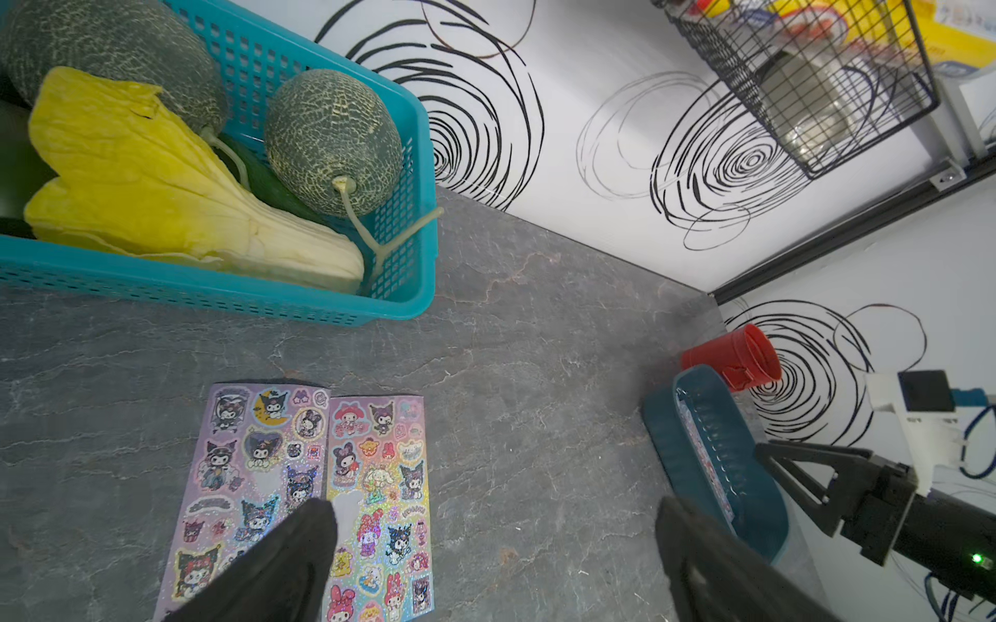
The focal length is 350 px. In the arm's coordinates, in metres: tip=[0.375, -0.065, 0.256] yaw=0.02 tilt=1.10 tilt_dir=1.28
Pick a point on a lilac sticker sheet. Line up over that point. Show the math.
Lilac sticker sheet: pixel (257, 469)
Spot straight below the gripper: (333, 530)
Error right in the image ≈ -0.063 m
Error up in the image ≈ 0.036 m
Image right, in the arm's axes = (cos(yaw), sin(yaw)) = (cos(0.02), sin(0.02)) = (1.000, 0.020)
Image up, in the arm's axes = (-sin(yaw), cos(yaw)) = (-0.020, 1.000)
Move = error right × image right + error up × image up = -0.063 × (1.000, 0.020) + 0.036 × (-0.020, 1.000) = (-0.064, 0.035) m
Goal = tip + move = (0.375, -0.065) + (-0.064, 0.035) = (0.311, -0.030) m
Length of the move = √((-0.064)² + 0.035²) = 0.073 m
Lined up before moving (within 0.02 m)? 0.073 ≥ 0.02, so no
